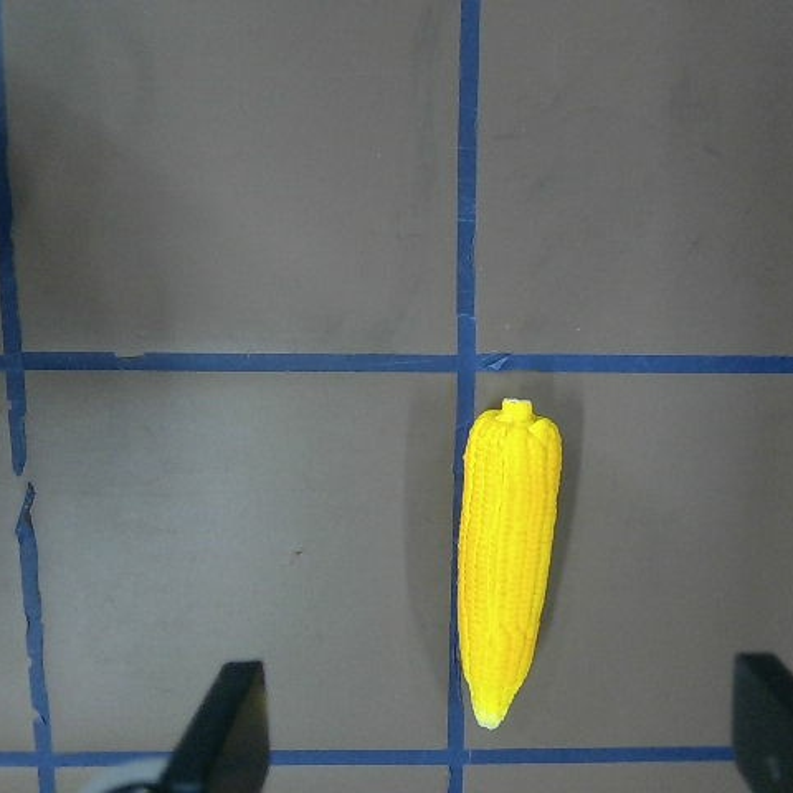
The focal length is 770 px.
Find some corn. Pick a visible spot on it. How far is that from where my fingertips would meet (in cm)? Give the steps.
Where the fingertips would meet: pixel (494, 675), depth ≈ 16.0 cm
Corn: pixel (512, 458), depth ≈ 38.2 cm
Ahead = object depth - fingertip depth = 38.2 - 16.0 = 22.2 cm
Right of the fingertips ≈ 2.6 cm
Down from the fingertips ≈ -2.8 cm
Distance = √(ahead² + right² + down²) = √(22.2² + 2.6² + (-2.8)²) = 22.5 cm
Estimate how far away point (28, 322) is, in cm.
40.5
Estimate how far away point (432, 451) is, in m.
0.425
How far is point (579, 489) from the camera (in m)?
0.431
